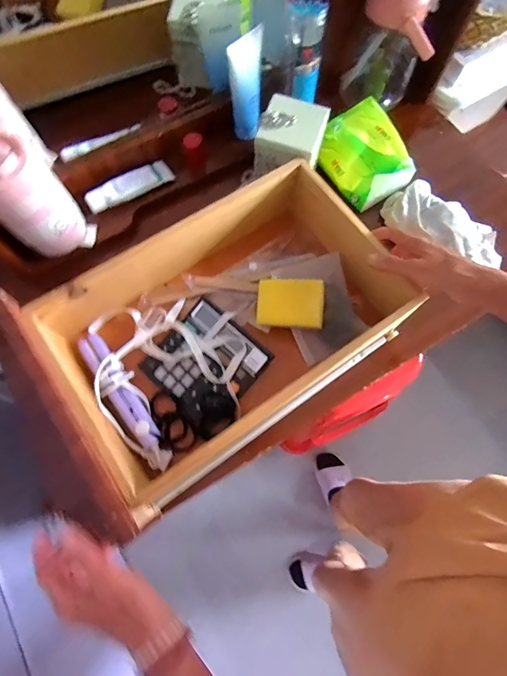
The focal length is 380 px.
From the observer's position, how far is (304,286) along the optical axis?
1.571ft

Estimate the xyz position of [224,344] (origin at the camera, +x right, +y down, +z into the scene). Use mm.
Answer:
(-38, 8, 493)

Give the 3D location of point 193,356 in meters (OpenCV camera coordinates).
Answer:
(-0.077, 0.023, 0.485)

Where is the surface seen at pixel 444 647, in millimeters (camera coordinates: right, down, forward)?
(145, 234, 286)

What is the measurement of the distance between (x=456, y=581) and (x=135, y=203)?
60.5cm

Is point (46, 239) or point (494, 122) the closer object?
point (46, 239)

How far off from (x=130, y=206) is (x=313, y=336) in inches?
13.52

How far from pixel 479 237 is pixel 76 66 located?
697 millimetres

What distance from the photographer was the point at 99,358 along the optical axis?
1.572ft

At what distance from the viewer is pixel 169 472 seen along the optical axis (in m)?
0.45

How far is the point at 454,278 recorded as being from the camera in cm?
38.8

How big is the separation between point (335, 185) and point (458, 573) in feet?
1.74

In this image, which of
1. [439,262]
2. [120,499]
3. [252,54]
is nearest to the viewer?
[120,499]

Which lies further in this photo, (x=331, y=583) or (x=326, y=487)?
(x=326, y=487)

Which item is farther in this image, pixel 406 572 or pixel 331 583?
pixel 331 583

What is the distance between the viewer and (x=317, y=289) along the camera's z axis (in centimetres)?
47.9

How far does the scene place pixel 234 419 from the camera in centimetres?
47.5

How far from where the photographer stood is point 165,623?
0.966ft

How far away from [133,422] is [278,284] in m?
0.25

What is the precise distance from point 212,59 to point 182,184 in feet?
0.58

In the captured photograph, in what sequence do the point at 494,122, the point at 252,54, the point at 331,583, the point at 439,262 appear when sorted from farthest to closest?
1. the point at 494,122
2. the point at 331,583
3. the point at 252,54
4. the point at 439,262

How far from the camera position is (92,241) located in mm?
554

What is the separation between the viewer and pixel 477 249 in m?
0.54
